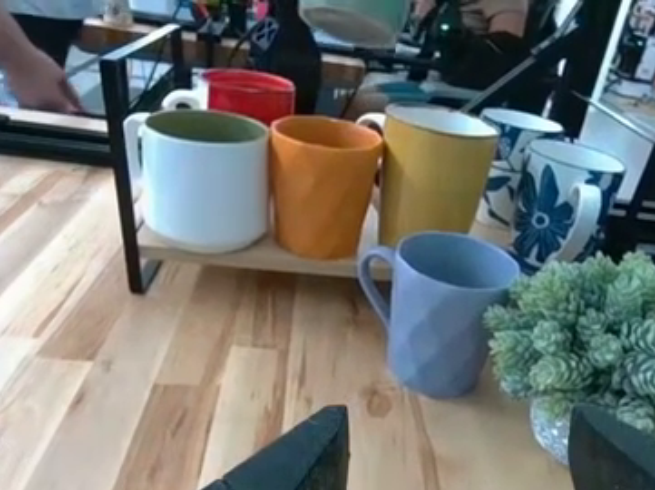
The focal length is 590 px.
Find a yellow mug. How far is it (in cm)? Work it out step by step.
Position in the image: (439, 142)
Edges: (381, 177), (492, 157)
Span in pixels = √((492 − 381)² + (177 − 157)²) = 113 px
True span ≈ 9.0 cm
Depth = focal length × true span ÷ span in pixels = 590 × 9.0 ÷ 113 = 47.0 cm
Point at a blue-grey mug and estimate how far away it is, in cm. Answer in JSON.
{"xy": [423, 323], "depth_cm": 40.6}
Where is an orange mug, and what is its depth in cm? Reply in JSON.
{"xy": [323, 151], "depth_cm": 43.7}
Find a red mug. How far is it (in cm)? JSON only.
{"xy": [254, 93], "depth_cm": 54.7}
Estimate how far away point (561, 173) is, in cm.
46.8
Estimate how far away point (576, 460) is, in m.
0.102
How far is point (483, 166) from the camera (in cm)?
46.5
